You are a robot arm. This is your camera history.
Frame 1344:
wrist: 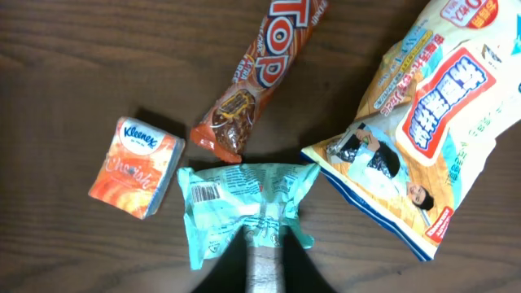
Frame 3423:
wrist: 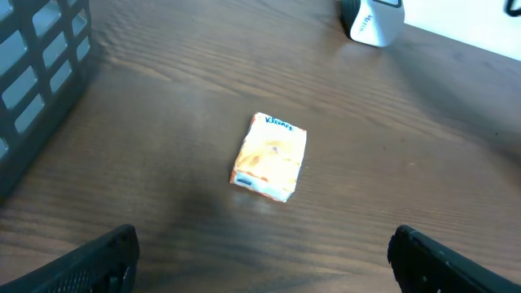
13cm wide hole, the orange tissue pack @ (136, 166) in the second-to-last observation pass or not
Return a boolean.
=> true
